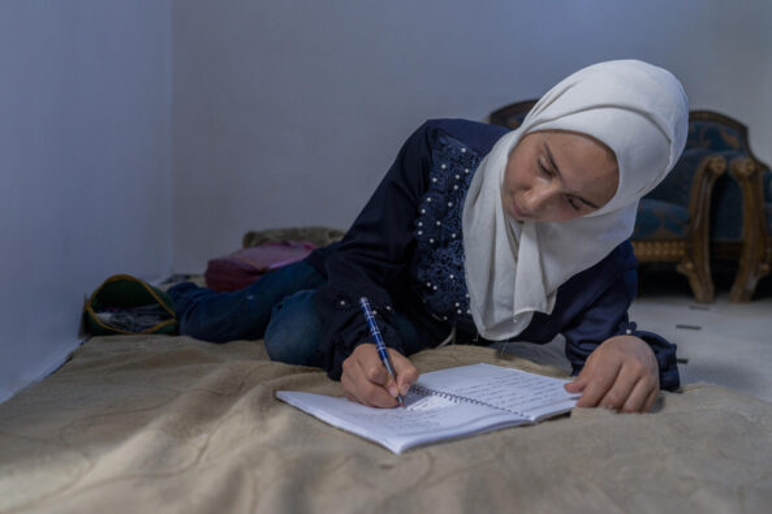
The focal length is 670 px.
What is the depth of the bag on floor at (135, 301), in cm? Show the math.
Endpoints: (82, 315), (175, 312)
Physical span ≈ 27.1 cm
Span in the image = √((175 − 82)² + (315 − 312)²) = 93 px
Distance = focal length × physical span / span in the image = 670 × 27.1 / 93 = 195.2 cm
